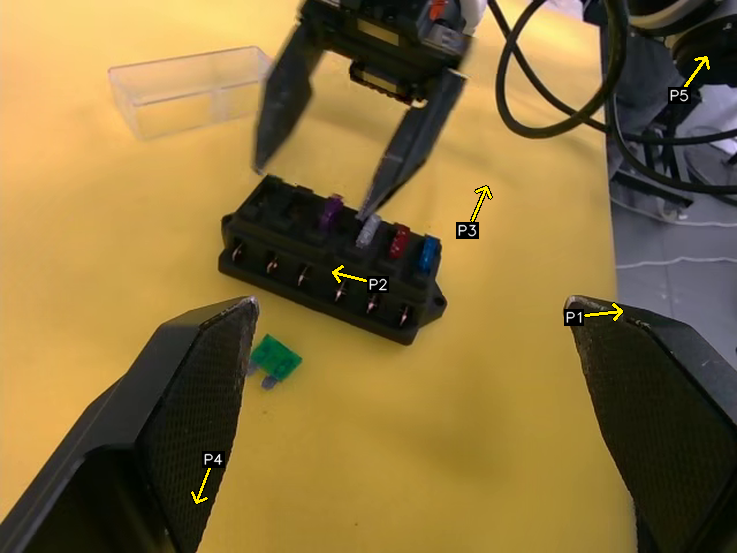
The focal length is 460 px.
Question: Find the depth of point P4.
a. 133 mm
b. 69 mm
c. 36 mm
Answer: b.

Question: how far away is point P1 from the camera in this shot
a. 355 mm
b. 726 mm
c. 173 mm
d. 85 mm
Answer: d.

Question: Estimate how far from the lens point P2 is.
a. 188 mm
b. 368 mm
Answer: a.

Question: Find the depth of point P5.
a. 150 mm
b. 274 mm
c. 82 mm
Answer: b.

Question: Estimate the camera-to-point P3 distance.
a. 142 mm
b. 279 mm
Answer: b.

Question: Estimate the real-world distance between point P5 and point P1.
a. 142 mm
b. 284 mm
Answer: b.

